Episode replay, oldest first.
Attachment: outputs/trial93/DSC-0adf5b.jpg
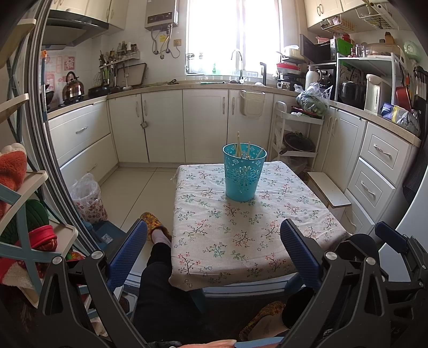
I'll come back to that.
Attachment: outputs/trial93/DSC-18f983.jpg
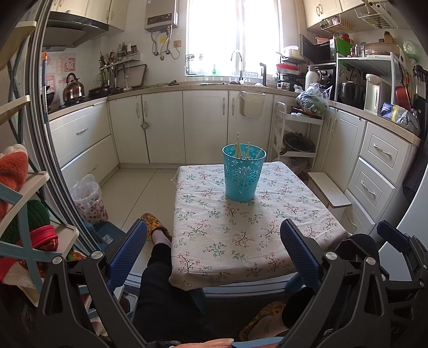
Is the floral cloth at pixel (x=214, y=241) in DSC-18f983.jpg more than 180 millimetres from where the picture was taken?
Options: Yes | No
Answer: Yes
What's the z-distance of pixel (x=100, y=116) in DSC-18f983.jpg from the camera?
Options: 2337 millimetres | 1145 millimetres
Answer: 1145 millimetres
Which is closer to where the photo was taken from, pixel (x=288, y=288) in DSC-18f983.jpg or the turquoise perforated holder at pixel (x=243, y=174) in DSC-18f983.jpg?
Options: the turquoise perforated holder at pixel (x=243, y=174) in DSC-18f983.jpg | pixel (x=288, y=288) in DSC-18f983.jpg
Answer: the turquoise perforated holder at pixel (x=243, y=174) in DSC-18f983.jpg
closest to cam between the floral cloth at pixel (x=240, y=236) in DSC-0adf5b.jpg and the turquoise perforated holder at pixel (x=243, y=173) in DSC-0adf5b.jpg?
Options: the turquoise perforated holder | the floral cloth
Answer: the floral cloth
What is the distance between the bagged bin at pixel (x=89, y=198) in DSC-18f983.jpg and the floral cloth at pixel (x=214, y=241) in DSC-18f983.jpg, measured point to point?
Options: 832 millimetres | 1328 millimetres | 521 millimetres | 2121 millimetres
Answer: 832 millimetres
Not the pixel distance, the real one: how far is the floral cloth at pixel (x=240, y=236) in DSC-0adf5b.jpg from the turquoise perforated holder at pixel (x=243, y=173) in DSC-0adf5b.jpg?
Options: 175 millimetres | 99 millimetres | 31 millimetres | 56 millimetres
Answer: 175 millimetres
